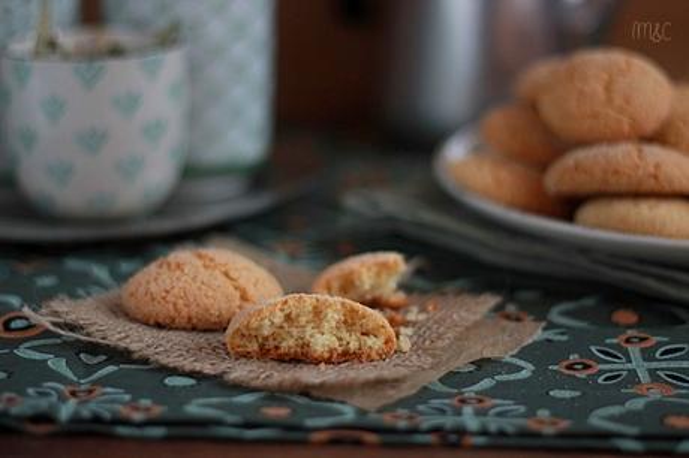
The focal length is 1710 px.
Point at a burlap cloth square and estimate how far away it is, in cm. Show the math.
Location: (336, 383)
Edges: (35, 316), (524, 343)
Size in the image = √((524 − 35)² + (343 − 316)²) = 490 px
Physical size ≈ 17.4 cm
Depth = focal length × physical size ÷ size in the image = 1710 × 17.4 ÷ 490 = 60.7 cm
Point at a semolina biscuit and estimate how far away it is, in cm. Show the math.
Location: (310, 331)
Edges: (226, 331), (394, 333)
Size in the image = √((394 − 226)² + (333 − 331)²) = 168 px
Physical size ≈ 5.8 cm
Depth = focal length × physical size ÷ size in the image = 1710 × 5.8 ÷ 168 = 59.0 cm
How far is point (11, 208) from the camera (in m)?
0.757
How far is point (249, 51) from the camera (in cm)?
78.0
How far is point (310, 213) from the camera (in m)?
0.791
